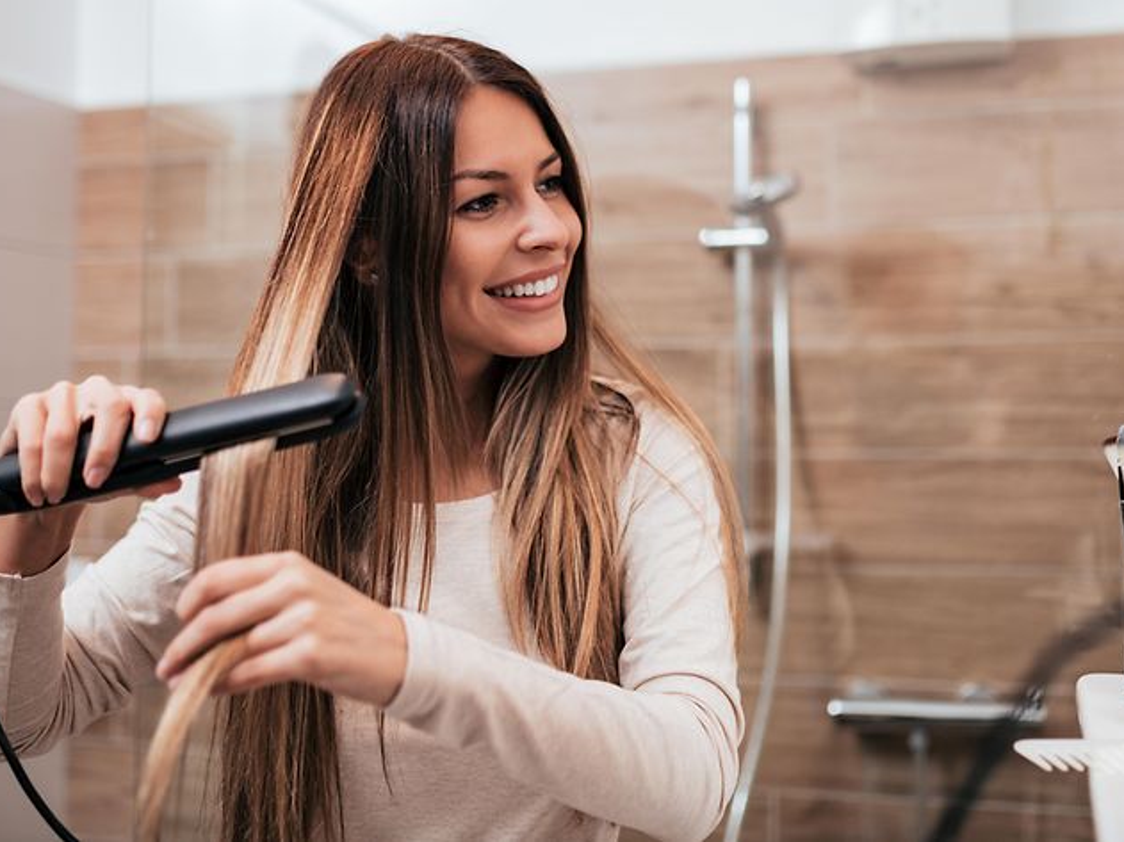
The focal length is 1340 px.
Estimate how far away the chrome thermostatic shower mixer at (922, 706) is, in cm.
141.2
